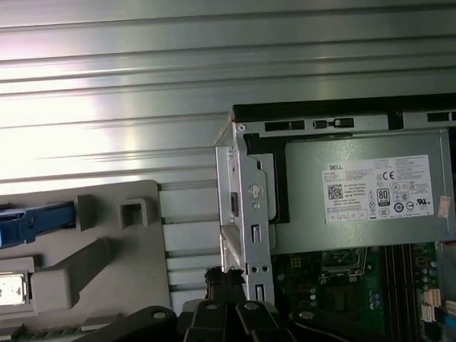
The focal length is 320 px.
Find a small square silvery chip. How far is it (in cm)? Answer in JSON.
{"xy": [9, 289], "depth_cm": 34.4}
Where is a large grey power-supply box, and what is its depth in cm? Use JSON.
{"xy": [307, 230], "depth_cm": 21.8}
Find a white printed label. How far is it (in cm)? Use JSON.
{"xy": [379, 191], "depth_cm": 22.0}
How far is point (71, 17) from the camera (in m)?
0.38
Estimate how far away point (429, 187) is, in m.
0.22
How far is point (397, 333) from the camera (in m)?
0.35
